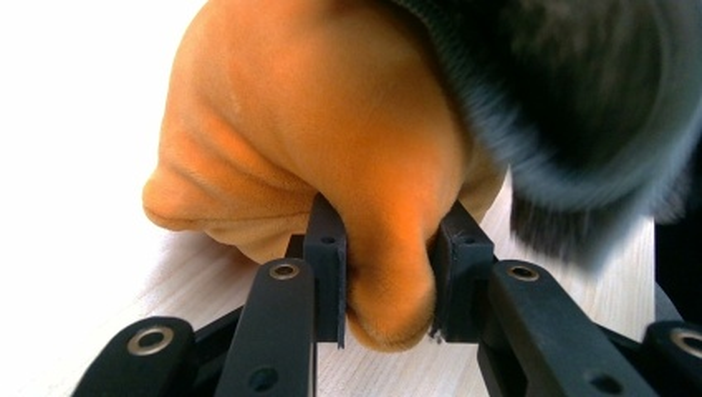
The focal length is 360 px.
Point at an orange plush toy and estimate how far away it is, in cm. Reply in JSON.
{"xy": [350, 100], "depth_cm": 7.3}
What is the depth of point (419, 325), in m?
0.079
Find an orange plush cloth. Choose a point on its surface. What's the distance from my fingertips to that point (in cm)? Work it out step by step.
Where the fingertips would meet: pixel (381, 222), depth ≈ 11.4 cm
Orange plush cloth: pixel (310, 110), depth ≈ 7.4 cm
Ahead = object depth - fingertip depth = 7.4 - 11.4 = -4.0 cm
Right of the fingertips ≈ -1.8 cm
Down from the fingertips ≈ -2.6 cm
Distance = sqrt(ahead^2 + right^2 + down^2) = sqrt((-4.0)^2 + (-1.8)^2 + (-2.6)^2) = 5.1 cm
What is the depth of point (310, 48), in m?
0.072
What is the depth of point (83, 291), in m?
0.129
